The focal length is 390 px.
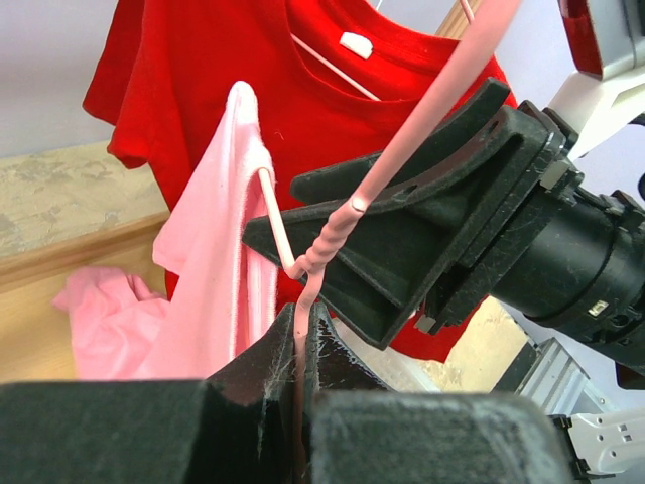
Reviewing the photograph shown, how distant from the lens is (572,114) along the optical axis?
141 millimetres

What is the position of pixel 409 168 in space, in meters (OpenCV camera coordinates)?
(0.042, -0.039, 0.202)

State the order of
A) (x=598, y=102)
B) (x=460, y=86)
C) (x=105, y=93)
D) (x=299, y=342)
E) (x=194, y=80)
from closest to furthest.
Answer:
(x=460, y=86)
(x=299, y=342)
(x=598, y=102)
(x=194, y=80)
(x=105, y=93)

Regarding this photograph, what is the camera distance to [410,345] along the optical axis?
452 mm

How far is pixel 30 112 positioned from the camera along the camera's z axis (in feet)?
1.730

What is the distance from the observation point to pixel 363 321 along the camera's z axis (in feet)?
0.544

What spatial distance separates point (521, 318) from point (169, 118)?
753 millimetres

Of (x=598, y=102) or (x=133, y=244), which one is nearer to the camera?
(x=598, y=102)

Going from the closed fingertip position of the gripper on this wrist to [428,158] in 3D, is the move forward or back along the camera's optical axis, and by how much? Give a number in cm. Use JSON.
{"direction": "forward", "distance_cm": 4.9}

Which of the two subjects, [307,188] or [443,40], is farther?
[443,40]

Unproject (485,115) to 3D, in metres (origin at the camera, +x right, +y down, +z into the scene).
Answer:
(0.074, -0.061, 0.184)

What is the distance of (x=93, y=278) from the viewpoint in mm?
461

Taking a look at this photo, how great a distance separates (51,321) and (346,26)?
0.452 metres

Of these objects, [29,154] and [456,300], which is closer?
[456,300]

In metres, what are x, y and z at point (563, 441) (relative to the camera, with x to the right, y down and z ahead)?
(0.297, 0.246, 0.488)

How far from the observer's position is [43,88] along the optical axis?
1.692ft

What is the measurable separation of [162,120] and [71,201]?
247mm

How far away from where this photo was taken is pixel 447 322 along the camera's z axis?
0.166m

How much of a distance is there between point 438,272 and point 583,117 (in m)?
0.074

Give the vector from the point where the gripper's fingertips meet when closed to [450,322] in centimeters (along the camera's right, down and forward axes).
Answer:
(6.0, 0.7, 1.7)

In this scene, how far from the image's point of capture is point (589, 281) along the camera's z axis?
0.500 feet

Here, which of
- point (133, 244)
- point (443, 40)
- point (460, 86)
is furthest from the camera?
point (133, 244)

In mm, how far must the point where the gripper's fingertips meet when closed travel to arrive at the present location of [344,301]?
26

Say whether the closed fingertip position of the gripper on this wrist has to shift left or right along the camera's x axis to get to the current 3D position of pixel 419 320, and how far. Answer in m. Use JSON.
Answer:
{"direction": "right", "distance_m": 0.048}

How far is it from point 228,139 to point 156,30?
0.700 ft

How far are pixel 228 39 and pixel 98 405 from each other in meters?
0.384

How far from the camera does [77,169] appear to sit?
58.4 centimetres
